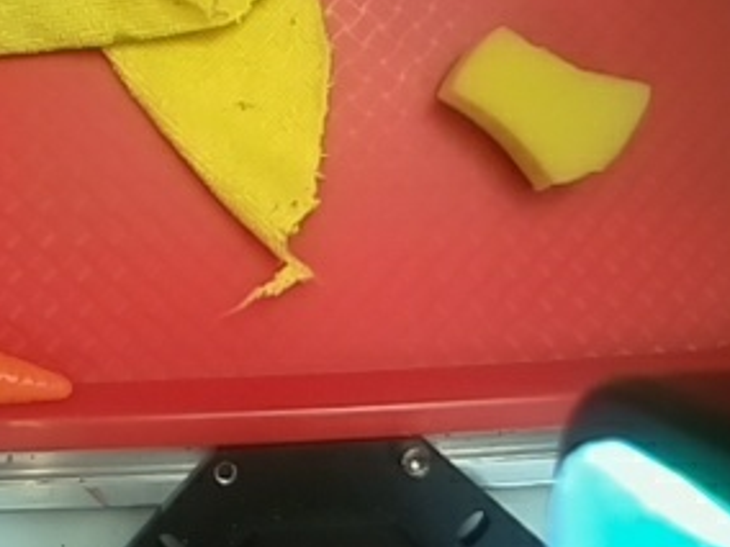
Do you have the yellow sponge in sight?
Yes.
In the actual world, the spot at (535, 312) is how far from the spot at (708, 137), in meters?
0.086 m.
